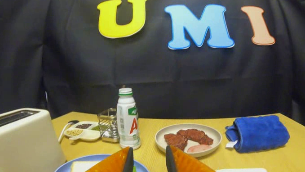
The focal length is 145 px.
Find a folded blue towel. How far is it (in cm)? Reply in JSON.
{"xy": [257, 133], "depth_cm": 29.7}
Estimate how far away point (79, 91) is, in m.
0.771
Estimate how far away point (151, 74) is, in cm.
70.1
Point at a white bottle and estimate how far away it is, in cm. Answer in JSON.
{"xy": [127, 119], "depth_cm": 38.1}
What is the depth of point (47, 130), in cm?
23.6
